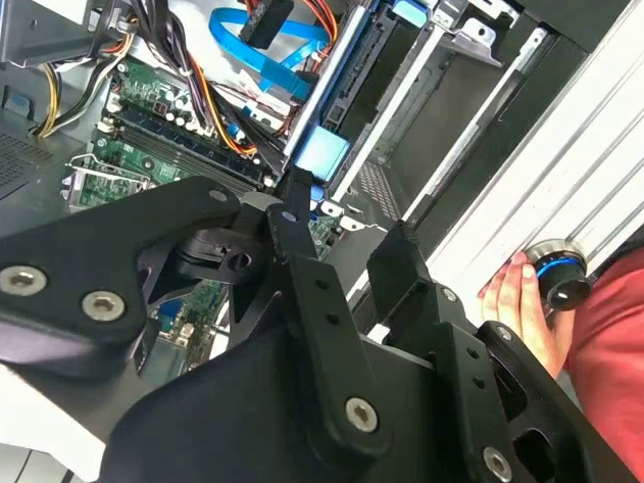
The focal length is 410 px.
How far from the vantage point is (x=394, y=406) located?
75 millimetres

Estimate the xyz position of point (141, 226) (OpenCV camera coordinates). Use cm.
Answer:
(-3.7, -0.3, 8.3)

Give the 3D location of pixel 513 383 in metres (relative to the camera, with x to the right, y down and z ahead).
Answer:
(0.049, 0.036, 0.102)

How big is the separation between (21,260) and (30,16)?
0.216 m

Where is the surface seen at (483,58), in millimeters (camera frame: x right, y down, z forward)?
(91, -103, 227)

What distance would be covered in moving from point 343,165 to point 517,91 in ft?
0.324

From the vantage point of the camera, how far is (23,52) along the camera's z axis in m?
0.214

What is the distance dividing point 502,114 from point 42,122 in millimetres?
381

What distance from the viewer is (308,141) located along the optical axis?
0.744 ft

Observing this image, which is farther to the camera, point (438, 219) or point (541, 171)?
point (541, 171)

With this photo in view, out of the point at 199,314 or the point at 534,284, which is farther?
the point at 199,314

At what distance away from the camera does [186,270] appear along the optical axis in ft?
0.329

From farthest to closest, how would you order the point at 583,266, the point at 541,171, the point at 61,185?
the point at 583,266
the point at 541,171
the point at 61,185

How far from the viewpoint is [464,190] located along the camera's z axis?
0.224 metres

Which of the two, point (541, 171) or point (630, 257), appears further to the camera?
point (630, 257)

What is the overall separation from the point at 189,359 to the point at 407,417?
395mm

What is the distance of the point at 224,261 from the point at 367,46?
15.4 cm

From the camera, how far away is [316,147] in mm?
228

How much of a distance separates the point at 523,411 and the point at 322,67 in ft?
0.707

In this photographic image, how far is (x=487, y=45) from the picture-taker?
201 millimetres

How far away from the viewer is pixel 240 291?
11.1 cm

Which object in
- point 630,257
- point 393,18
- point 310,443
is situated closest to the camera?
point 310,443

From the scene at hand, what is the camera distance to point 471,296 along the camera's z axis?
487mm
